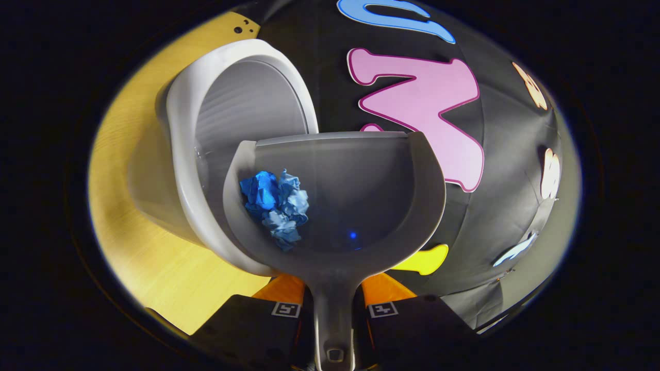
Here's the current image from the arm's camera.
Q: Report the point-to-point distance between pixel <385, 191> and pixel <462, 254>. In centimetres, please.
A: roughly 44.4 cm
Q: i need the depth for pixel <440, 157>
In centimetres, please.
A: roughly 25.1 cm
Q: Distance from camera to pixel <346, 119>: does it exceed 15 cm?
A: yes
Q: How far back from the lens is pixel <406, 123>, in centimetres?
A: roughly 24.7 cm
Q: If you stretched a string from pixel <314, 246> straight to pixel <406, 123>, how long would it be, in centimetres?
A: roughly 26.3 cm
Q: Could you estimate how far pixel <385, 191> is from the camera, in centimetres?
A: roughly 16.5 cm
